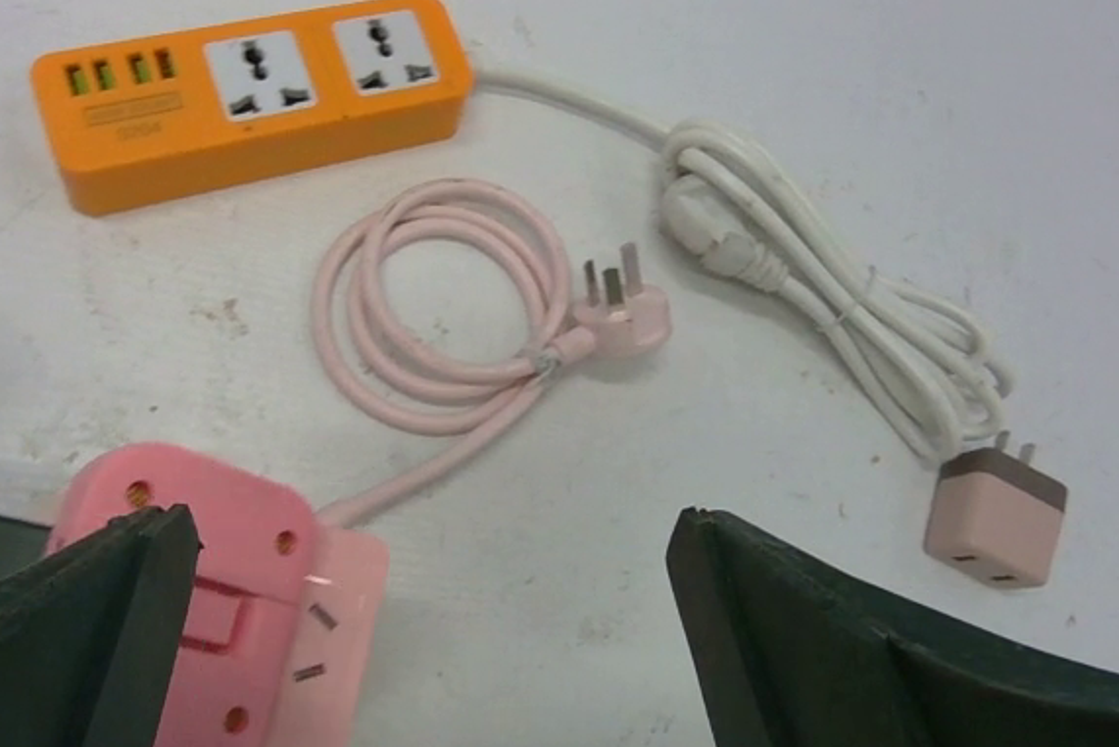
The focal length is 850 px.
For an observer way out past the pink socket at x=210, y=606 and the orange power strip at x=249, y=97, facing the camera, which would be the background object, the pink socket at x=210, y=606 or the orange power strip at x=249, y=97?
the pink socket

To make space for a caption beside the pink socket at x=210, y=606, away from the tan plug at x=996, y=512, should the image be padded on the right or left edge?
left

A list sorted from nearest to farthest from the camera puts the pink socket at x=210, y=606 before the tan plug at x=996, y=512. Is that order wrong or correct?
correct

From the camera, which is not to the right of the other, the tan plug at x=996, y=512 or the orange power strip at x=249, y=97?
the orange power strip

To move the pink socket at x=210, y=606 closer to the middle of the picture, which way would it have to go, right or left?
right

